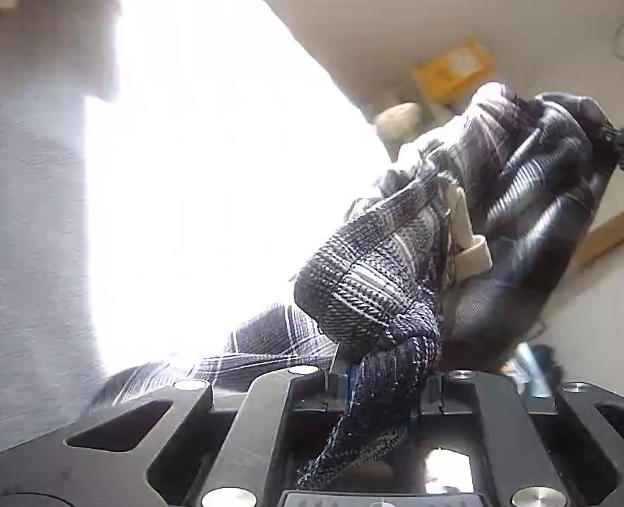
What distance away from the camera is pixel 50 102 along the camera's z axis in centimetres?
29.2

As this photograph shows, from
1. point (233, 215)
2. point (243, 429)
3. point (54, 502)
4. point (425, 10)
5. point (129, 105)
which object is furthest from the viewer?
point (425, 10)

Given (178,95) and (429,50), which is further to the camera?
(429,50)

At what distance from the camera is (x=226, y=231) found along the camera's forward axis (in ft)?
1.386

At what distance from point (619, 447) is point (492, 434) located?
0.068 feet

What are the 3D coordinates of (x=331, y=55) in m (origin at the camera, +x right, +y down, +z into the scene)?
(0.060, -0.717, 1.811)

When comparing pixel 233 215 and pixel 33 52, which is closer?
pixel 33 52

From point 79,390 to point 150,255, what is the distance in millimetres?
121

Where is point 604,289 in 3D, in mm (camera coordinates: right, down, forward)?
(1094, 147, 1756)

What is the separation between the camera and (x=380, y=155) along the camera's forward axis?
3.948 ft

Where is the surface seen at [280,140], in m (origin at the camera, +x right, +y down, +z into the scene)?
(-0.041, -0.143, 0.654)

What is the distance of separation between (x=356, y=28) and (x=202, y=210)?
5.117 ft

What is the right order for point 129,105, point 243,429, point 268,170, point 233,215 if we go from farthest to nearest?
point 268,170 → point 233,215 → point 129,105 → point 243,429

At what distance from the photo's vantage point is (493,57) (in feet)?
6.492

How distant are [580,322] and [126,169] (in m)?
1.850

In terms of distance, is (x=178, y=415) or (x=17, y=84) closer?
(x=178, y=415)

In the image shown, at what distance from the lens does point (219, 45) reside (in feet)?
2.058

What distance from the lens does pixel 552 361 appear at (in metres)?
1.704

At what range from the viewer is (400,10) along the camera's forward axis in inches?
67.63

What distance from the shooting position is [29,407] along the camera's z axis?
185 millimetres

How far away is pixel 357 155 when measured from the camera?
996 mm

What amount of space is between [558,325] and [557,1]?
1.335 metres

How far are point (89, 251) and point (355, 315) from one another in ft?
0.644
